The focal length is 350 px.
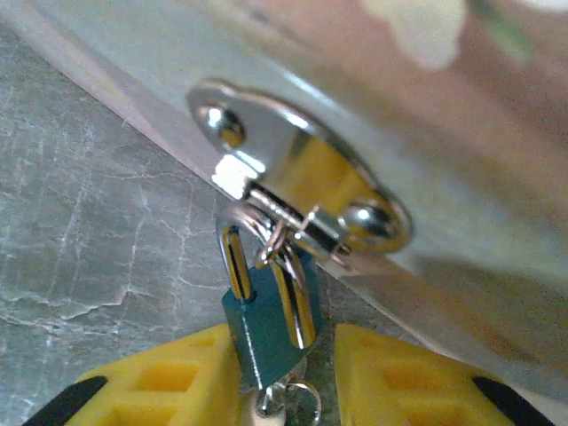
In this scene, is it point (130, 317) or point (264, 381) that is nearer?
point (264, 381)

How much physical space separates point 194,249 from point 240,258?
3.6 centimetres

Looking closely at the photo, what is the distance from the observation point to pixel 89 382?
64mm

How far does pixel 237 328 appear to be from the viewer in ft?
0.256

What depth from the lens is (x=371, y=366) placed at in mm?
69

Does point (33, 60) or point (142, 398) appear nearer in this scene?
point (142, 398)

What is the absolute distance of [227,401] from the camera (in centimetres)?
7.4

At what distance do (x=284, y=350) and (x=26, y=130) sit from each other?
108 mm

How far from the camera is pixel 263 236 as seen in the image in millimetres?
62

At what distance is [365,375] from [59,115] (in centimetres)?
12.0

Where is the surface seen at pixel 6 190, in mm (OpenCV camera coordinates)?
(-88, -6, 108)

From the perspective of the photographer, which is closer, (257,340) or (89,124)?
(257,340)

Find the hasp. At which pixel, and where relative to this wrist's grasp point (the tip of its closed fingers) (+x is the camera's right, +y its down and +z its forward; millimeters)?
(303, 186), offset (2, -39, -43)

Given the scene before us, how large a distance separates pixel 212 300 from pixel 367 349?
4.7cm

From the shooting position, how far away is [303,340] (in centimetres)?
7.5

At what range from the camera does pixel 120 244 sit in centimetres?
10.5

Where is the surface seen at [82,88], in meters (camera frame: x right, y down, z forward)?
(-0.068, -0.041, 0.114)

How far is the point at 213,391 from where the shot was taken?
62 millimetres
